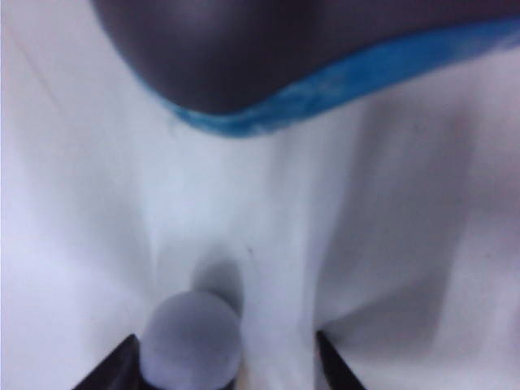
1. Gripper aimed at the blue-black mouse at 244,66, within 3 cm? Yes or no?
no
2. what depth is the blue-black mouse at 244,66 at
Answer in centimetres.
8
